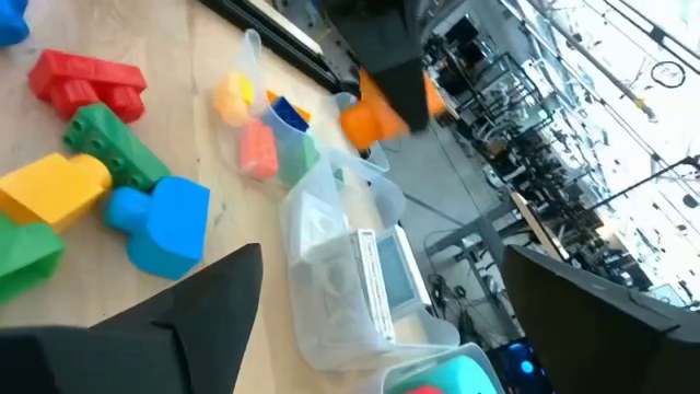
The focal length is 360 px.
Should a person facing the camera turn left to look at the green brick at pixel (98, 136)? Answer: no
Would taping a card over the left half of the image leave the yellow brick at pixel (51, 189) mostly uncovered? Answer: no
